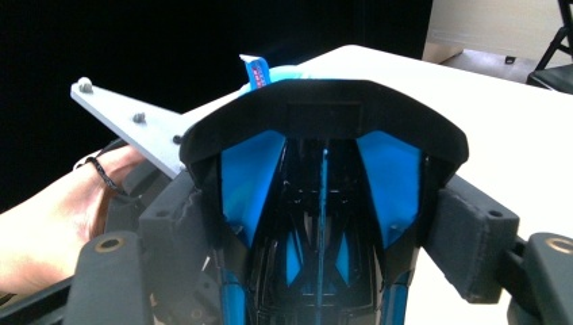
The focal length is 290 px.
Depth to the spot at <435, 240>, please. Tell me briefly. The distance from the camera to the spot at <435, 240> is 80mm.
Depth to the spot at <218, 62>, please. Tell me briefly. The distance from the camera to the spot at <218, 62> is 763mm.
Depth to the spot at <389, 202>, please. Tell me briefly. The distance from the camera to the spot at <389, 202> is 76mm.
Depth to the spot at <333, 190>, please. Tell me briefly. The distance from the camera to the spot at <333, 190> is 76mm.
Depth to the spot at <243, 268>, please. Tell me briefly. The distance from the camera to the spot at <243, 268> is 78mm.
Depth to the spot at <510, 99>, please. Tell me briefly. The distance from the camera to the spot at <510, 99> is 392mm.
